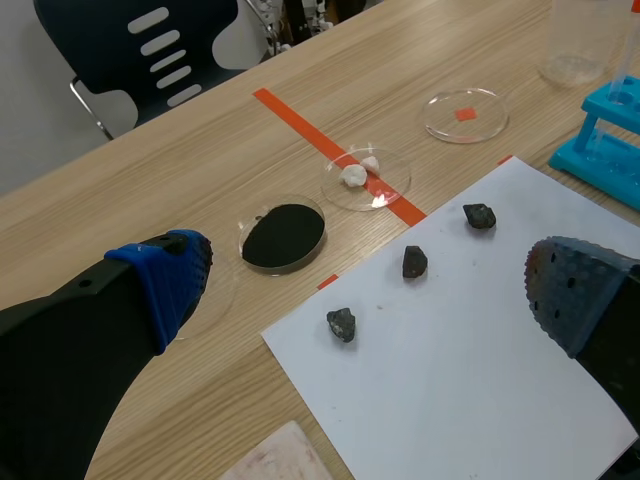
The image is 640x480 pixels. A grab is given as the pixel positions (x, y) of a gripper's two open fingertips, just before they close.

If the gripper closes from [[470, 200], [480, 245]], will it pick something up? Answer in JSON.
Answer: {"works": true}

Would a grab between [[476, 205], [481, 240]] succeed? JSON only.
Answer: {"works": true}

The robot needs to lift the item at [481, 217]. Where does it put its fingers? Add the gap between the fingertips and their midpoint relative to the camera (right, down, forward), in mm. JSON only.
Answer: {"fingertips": [[443, 205], [515, 239]], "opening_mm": 68, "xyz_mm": [135, -23, 344]}

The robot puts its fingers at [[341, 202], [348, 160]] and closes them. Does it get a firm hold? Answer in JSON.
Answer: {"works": true}

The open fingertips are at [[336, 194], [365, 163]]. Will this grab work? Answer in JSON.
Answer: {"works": false, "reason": "blocked"}

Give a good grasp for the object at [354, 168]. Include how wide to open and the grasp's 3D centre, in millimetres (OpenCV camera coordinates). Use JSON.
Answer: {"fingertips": [[345, 163], [363, 199]], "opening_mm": 57, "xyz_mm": [31, -68, 401]}

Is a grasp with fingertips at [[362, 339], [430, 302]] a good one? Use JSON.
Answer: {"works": false, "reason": "misses"}

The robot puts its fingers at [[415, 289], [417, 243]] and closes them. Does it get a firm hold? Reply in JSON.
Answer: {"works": true}

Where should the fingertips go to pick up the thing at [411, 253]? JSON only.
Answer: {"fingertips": [[403, 242], [426, 289]]}

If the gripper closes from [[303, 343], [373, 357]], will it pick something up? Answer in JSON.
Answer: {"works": false, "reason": "slips"}

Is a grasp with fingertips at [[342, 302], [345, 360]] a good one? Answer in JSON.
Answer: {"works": true}

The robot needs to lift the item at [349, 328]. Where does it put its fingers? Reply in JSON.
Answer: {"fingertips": [[318, 337], [370, 321]]}

